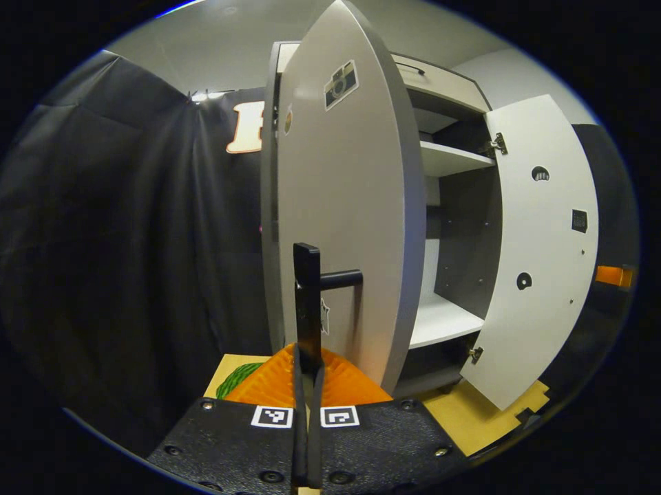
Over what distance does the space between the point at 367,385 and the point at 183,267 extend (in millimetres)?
848

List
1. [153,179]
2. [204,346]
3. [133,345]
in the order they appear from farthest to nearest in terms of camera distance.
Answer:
[204,346] → [153,179] → [133,345]

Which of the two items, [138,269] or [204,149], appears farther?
[204,149]

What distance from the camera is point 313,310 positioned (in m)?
0.103

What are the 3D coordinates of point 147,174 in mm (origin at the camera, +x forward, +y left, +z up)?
(542, 640, 307)

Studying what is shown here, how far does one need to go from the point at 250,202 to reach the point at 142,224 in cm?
41.9

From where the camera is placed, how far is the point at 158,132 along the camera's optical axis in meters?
0.546

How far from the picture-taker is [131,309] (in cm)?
46.9

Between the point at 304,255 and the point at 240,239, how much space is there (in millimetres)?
748

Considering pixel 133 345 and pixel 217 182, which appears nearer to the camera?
pixel 133 345

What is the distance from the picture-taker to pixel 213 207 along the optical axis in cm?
74.3

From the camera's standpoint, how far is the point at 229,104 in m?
0.693

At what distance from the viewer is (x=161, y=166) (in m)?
0.594

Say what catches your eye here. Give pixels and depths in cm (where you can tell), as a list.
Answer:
- tan floor board (487, 412)
- dark bar handle (308, 289): 10.0 cm
- shoe cabinet (453, 158)

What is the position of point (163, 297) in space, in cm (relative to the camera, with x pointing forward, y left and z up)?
(61.2, 60.0, -20.6)

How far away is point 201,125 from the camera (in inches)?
27.08

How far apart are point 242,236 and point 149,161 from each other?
0.506 meters

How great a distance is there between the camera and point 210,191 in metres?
0.733
